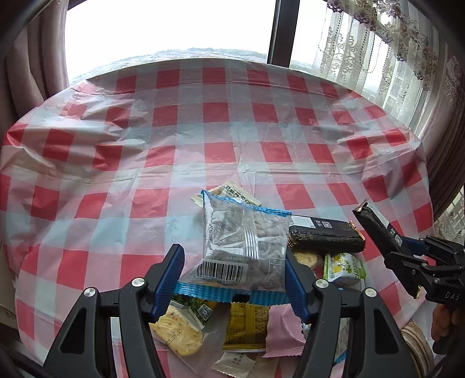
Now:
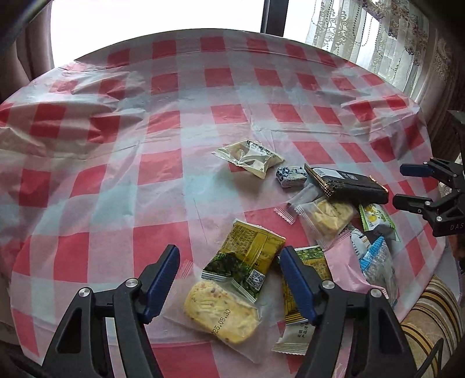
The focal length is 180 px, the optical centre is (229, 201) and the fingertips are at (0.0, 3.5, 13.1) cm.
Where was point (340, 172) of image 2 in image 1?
[314, 219]
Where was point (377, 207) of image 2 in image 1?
[346, 257]
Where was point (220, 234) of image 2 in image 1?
[187, 271]
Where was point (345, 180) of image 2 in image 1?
[314, 230]
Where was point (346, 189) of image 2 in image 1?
[311, 240]
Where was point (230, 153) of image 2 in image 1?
[209, 198]
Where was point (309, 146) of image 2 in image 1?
[292, 190]
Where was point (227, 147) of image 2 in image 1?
[208, 191]
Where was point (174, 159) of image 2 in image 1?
[162, 197]
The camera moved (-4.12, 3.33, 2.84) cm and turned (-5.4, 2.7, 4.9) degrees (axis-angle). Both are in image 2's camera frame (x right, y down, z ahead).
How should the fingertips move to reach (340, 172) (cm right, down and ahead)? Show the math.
Match in image 1: (314, 219)
Lens distortion: too large to triangulate
Estimated depth ≈ 20.7 cm
Right of the camera ≈ 15.0 cm
Down from the camera ≈ -3.8 cm
From the fingertips = (right, down, depth) - fingertips = (15.0, -3.8, 20.7) - (0.0, 3.5, 13.1) = (15.0, -7.3, 7.6) cm
Between the fingers? no
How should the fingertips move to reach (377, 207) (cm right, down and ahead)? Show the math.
Match in image 1: (346, 257)
Lens distortion: too large to triangulate
Estimated depth ≈ 16.9 cm
Right of the camera ≈ 18.6 cm
Down from the camera ≈ 0.8 cm
From the fingertips = (right, down, depth) - fingertips = (18.6, 0.8, 16.9) - (0.0, 3.5, 13.1) = (18.6, -2.7, 3.8) cm
Between the fingers? no
